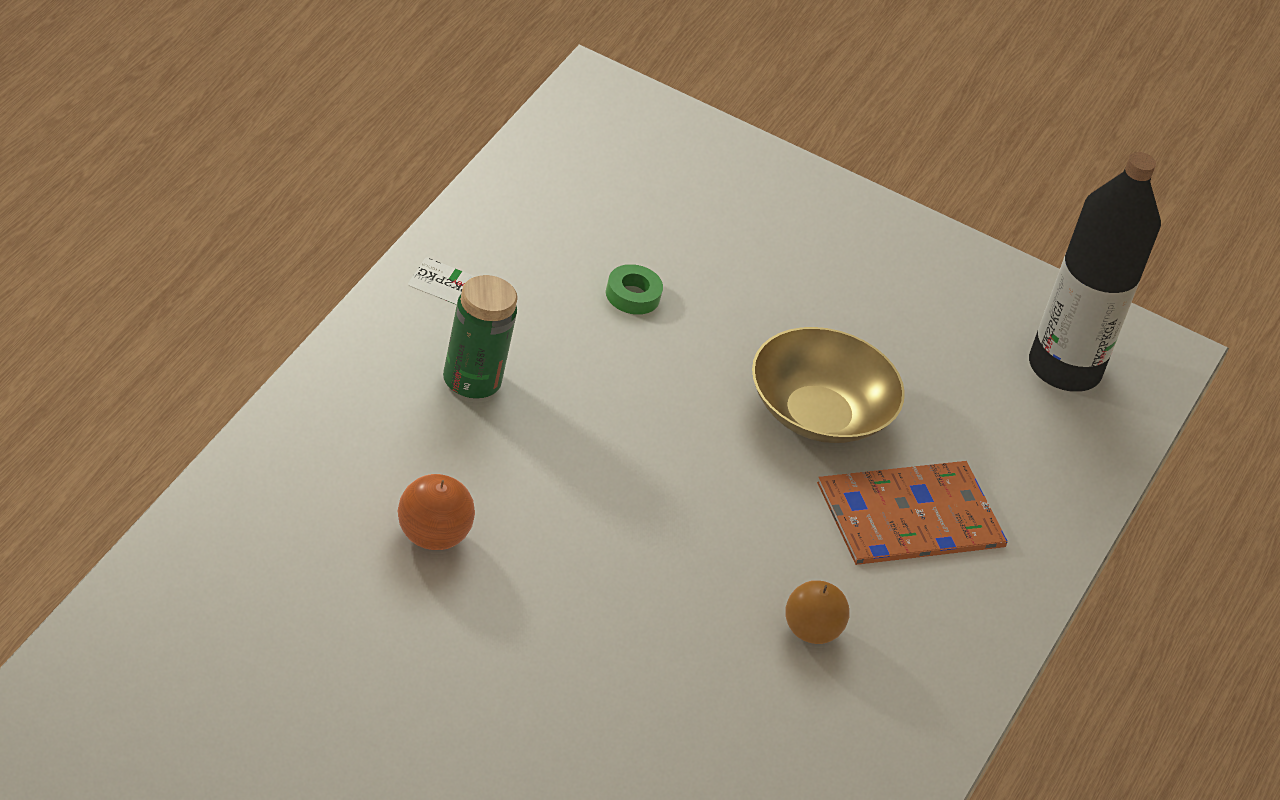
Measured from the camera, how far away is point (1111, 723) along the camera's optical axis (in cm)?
473.0

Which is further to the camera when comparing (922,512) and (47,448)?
(47,448)

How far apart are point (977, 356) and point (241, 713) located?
1026 mm

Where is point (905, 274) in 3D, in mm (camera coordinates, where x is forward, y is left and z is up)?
(3956, -310, 147)

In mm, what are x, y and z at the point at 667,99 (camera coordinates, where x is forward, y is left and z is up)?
(4107, -33, 364)

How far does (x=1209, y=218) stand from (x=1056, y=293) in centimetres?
183.9

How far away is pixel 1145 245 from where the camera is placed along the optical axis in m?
3.72

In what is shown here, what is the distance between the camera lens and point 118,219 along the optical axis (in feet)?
16.70

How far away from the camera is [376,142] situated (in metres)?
5.33

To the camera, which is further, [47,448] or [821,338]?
[47,448]

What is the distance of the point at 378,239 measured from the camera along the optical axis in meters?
5.17

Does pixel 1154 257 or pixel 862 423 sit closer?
pixel 862 423

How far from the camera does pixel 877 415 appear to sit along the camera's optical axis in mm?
3749

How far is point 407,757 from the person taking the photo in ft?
10.84

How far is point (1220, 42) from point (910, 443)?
239.1cm

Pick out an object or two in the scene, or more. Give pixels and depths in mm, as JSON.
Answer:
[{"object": "jar", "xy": [480, 337], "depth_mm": 3606}, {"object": "bowl", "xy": [827, 384], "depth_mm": 3790}]

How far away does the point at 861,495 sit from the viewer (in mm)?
3668

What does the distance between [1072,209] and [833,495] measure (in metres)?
1.98
